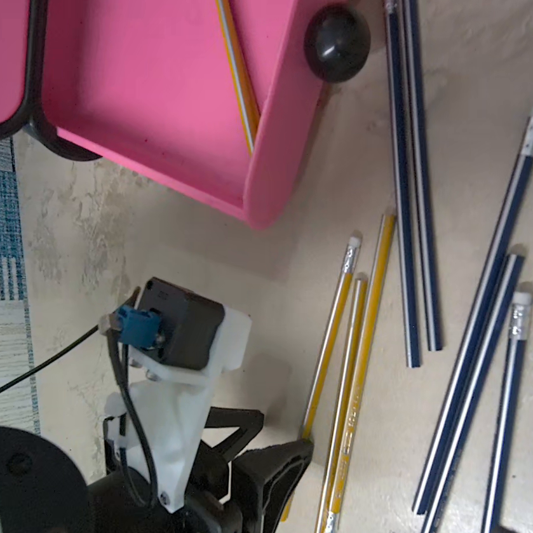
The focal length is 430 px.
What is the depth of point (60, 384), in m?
0.616
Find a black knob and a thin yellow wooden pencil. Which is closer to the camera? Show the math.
Black knob: pixel (339, 36), depth: about 19.3 cm
Thin yellow wooden pencil: pixel (360, 279), depth: about 24.8 cm
Comparison: 19.3 < 24.8
Answer: black knob
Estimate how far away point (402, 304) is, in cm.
23.4
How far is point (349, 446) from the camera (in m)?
0.260
